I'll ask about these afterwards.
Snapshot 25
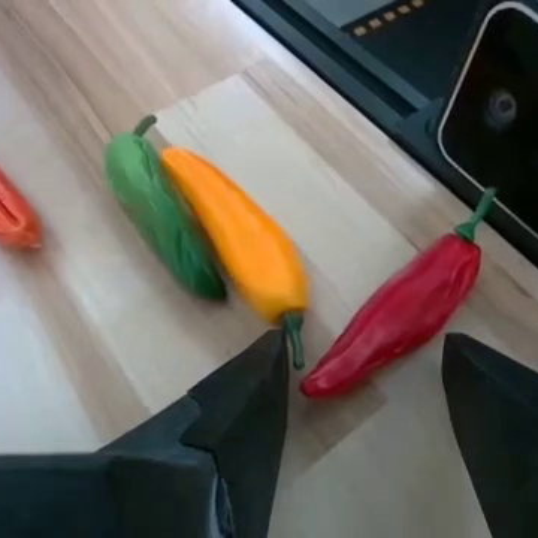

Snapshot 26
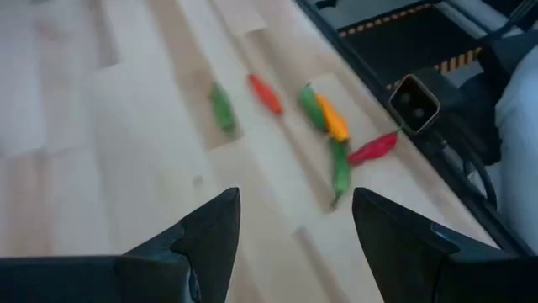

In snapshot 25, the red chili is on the right.
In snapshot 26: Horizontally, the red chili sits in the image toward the right.
